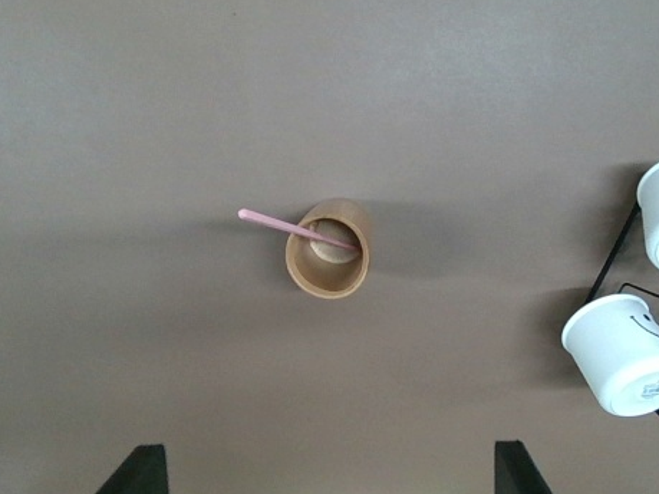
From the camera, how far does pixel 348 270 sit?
0.583m

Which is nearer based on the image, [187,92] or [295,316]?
[187,92]

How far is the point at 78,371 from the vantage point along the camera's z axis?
28.23 inches

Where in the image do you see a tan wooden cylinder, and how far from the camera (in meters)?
(328,250), 0.611 meters

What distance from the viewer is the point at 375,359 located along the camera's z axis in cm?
67.7

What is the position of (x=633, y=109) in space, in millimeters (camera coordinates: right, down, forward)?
(333, -150, 582)

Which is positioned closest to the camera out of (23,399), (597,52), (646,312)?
(646,312)

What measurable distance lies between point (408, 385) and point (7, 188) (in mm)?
527

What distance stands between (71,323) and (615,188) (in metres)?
0.665

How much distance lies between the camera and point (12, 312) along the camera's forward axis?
0.706 metres

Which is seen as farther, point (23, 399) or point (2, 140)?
point (23, 399)

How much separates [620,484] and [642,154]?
1.390 feet

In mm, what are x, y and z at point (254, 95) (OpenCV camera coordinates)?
(-81, -166, 618)

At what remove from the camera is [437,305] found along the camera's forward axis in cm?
65.5

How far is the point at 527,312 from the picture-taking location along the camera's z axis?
2.121 feet

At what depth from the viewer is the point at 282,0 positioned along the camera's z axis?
0.592m

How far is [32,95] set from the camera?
2.101 ft

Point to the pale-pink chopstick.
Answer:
(283,226)

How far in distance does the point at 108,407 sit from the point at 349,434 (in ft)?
1.014
